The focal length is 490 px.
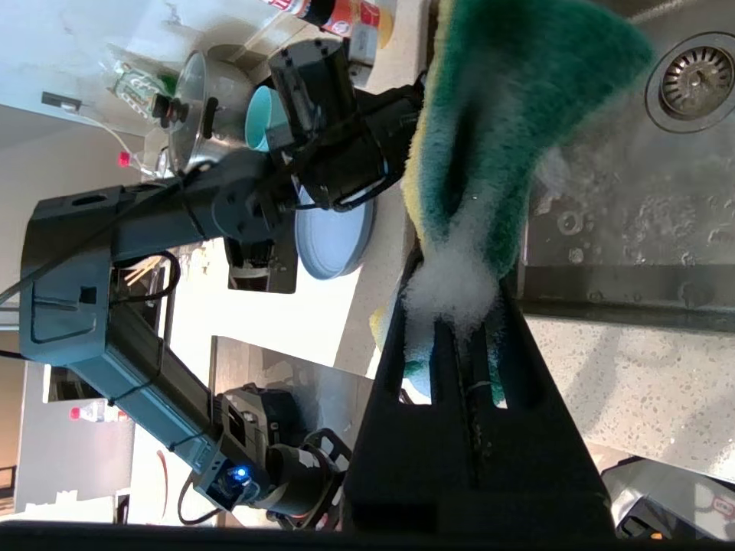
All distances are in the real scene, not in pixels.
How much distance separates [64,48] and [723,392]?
132.0 centimetres

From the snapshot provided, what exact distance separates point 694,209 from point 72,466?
1.756 metres

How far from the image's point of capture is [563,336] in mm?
431

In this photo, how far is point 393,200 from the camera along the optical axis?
64.5cm

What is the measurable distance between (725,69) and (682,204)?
0.494 feet

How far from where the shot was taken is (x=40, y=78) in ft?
4.167

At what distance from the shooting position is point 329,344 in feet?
2.448

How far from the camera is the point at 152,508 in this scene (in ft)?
4.868

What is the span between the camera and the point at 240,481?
2.036ft

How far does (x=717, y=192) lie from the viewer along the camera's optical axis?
507 millimetres

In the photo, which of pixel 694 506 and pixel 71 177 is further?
pixel 71 177

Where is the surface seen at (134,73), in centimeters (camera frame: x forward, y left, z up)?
(117.6, 53.3, 46.6)

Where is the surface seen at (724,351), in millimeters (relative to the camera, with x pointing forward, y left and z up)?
(328, -252, -54)

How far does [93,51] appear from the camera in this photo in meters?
1.110

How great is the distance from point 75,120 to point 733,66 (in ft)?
5.453

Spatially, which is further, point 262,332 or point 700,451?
point 262,332

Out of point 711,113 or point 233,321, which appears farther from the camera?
point 233,321
